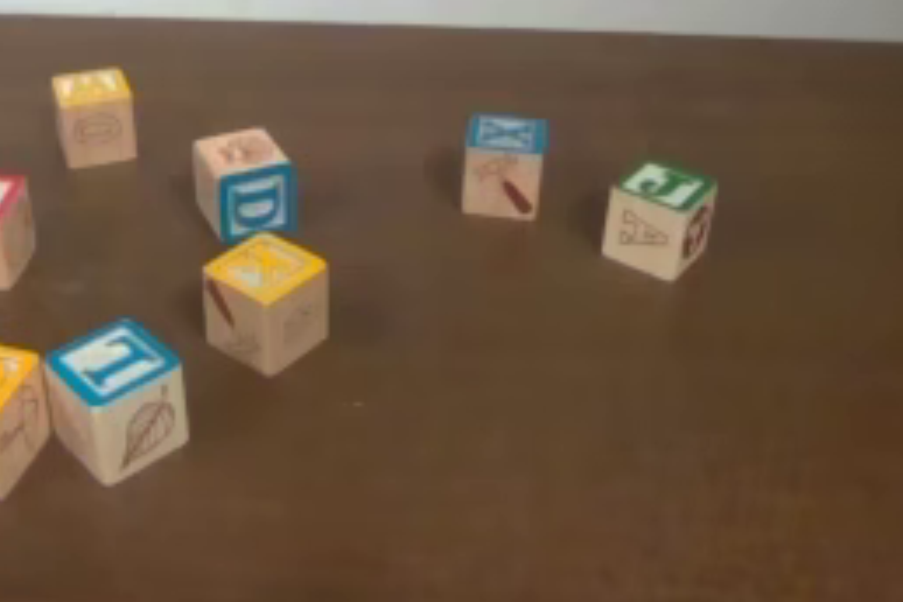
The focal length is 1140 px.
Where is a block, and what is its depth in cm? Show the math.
Location: (113, 372)
Opposite edges: (87, 336), (150, 461)
Size in pixels = sqrt((150 - 87)**2 + (461 - 336)**2) = 140 px
Physical size ~ 4.2 cm
Depth = focal length * physical size / size in pixels = 1140 * 4.2 / 140 = 34.2 cm
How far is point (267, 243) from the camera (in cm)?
38.8
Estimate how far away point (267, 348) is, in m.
0.37
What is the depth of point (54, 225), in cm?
45.6
